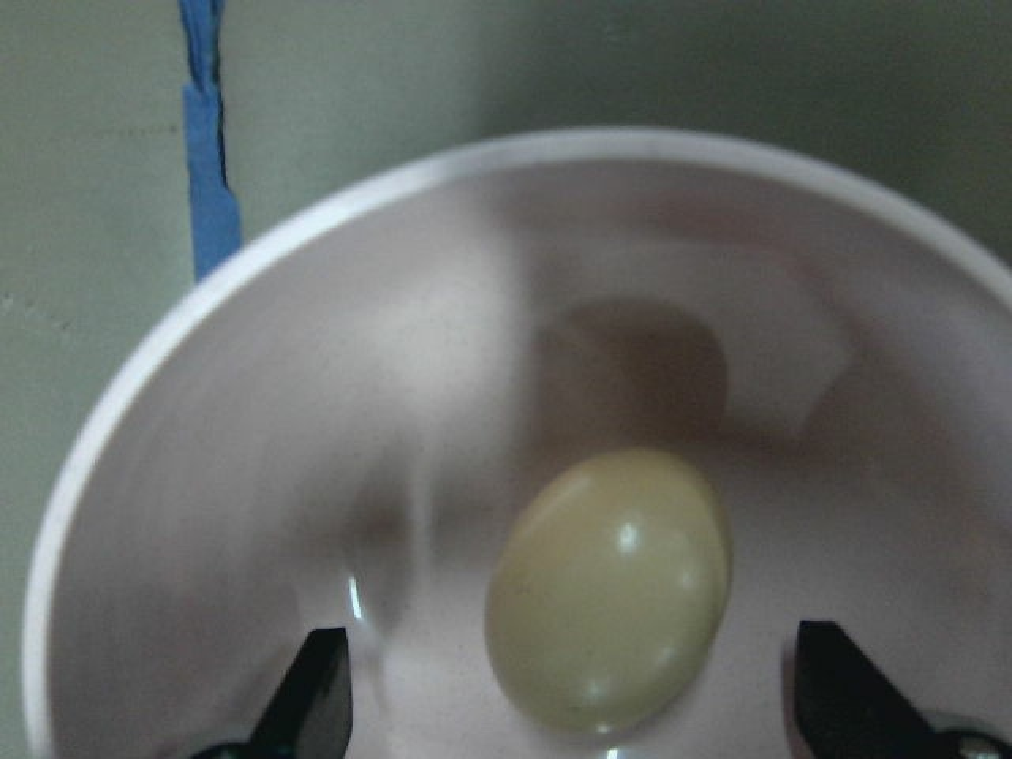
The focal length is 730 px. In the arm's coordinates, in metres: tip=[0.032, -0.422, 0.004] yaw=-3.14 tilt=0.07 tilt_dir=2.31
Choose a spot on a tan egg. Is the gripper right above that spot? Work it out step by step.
Tan egg: pixel (609, 585)
Spot straight below the gripper: (567, 645)
Gap right in the image ≈ 0.006 m
Gap up in the image ≈ 0.024 m
Image right, in the arm's axes = (cos(yaw), sin(yaw)) = (cos(-3.14), sin(-3.14)) = (-1.000, -0.002)
Image up, in the arm's axes = (-sin(yaw), cos(yaw)) = (0.002, -1.000)
Move = gap right * image right + gap up * image up = 0.006 * (-1.000, -0.002) + 0.024 * (0.002, -1.000) = (-0.006, -0.024) m
Goal = tip + move = (0.032, -0.422) + (-0.006, -0.024) = (0.026, -0.446) m
Length of the move = sqrt((-0.006)^2 + (-0.024)^2) = 0.025 m
Lined up (within 0.02 m)? 0.025 >= 0.02, so no
